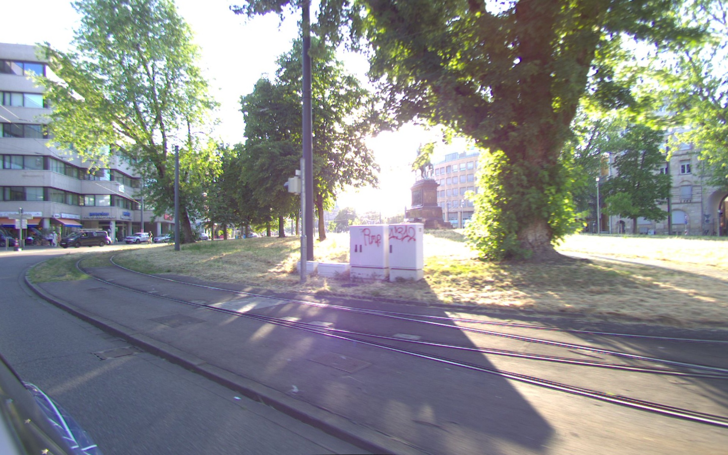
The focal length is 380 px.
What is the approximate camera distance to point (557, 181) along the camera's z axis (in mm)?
9591

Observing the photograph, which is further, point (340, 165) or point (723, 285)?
point (340, 165)

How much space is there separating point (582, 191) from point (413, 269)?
467cm

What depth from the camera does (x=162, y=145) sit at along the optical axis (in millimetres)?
30975

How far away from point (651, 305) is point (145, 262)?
61.8ft

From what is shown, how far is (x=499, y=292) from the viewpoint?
24.2ft

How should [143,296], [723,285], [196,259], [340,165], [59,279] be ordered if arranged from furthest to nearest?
[340,165]
[196,259]
[59,279]
[143,296]
[723,285]

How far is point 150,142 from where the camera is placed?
30205 mm

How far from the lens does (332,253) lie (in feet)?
51.1

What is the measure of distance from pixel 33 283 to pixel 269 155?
44.6 feet

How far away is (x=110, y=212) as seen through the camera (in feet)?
194

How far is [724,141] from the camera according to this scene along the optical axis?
24588mm

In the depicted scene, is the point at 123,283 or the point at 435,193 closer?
the point at 123,283

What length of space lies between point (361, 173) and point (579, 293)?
2125 centimetres

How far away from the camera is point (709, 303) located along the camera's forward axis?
603cm

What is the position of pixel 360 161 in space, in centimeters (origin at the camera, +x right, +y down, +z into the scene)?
(14, -494, 2972)

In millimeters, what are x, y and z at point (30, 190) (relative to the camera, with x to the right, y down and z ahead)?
(-42407, -4500, 48914)

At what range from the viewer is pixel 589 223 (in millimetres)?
9786

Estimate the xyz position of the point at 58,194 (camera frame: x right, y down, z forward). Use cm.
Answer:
(-4527, -462, 5709)

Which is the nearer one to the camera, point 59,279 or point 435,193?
point 59,279

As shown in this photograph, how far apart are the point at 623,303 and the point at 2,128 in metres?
66.5

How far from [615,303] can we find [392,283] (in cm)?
462

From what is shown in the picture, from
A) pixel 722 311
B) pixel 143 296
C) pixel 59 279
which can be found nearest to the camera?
pixel 722 311
